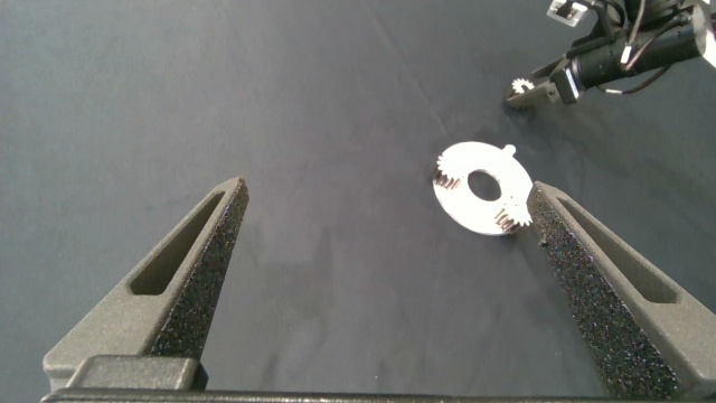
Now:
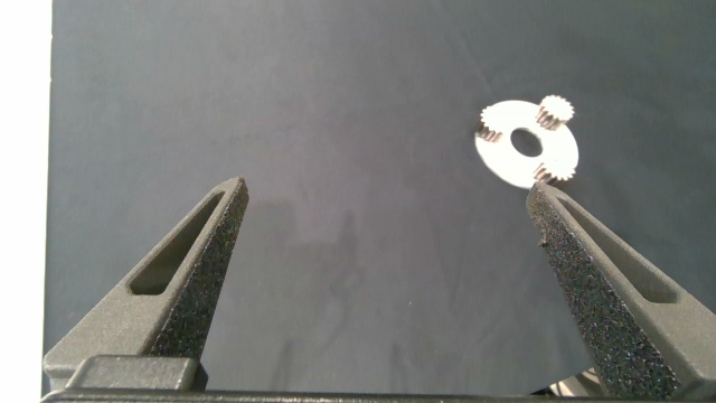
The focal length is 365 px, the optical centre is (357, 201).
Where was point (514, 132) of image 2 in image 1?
[471, 175]
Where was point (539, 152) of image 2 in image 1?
[498, 195]
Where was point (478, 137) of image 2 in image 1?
[436, 184]
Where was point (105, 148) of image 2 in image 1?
[16, 221]
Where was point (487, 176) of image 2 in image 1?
[448, 224]
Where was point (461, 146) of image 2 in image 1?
[419, 194]
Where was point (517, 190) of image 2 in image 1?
[479, 237]
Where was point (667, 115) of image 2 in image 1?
[615, 149]
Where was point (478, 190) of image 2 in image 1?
[439, 242]
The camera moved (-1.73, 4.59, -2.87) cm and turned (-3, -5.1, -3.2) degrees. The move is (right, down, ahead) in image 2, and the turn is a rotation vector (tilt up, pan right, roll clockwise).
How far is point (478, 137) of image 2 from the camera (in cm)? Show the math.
In image 1: (436, 184)
Lens distortion: small
Corrected for the turn = (436, 184) rotated by (3, 5.1, 3.2) degrees = (473, 170)
Shift in y = 170 - 137 = 33 px
Pixels from centre = 170 - 201 = -31 px
Depth = (focal length * move down - pixels from centre * move ahead) / shift = (365 * 4.59 - (-31) * (-2.87)) / 33 = (1675.35 - 88.97) / 33 = 1586.38 / 33 = 48.1 cm
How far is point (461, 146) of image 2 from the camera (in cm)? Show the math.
In image 1: (419, 194)
Lens distortion: small
Corrected for the turn = (419, 194) rotated by (3, 5.1, 3.2) degrees = (454, 179)
Shift in y = 179 - 146 = 33 px
Pixels from centre = 179 - 201 = -22 px
Depth = (focal length * move down - pixels from centre * move ahead) / shift = (365 * 4.59 - (-22) * (-2.87)) / 33 = (1675.35 - 63.14) / 33 = 1612.21 / 33 = 48.9 cm
